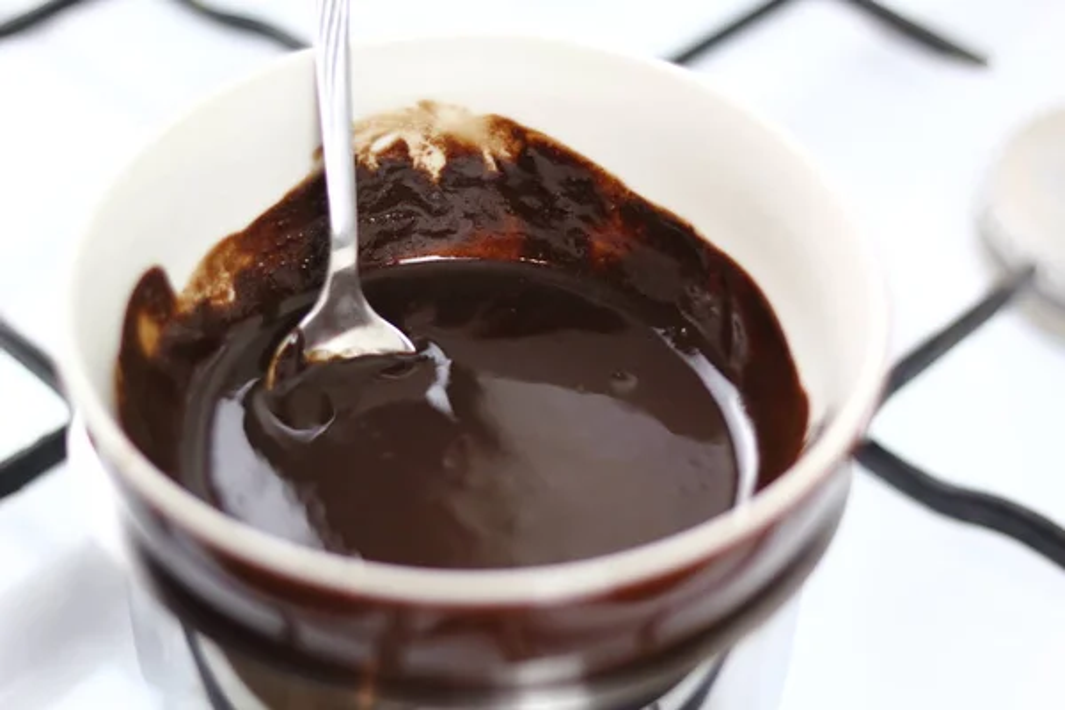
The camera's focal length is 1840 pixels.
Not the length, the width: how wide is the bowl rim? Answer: The bowl rim: about 0.130 meters.
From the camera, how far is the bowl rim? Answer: I'd estimate 0.306 meters.
